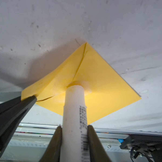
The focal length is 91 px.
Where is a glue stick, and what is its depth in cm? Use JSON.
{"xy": [75, 100], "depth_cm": 9.6}
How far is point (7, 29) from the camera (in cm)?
7.6
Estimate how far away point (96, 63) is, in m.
0.095
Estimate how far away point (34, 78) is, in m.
0.108
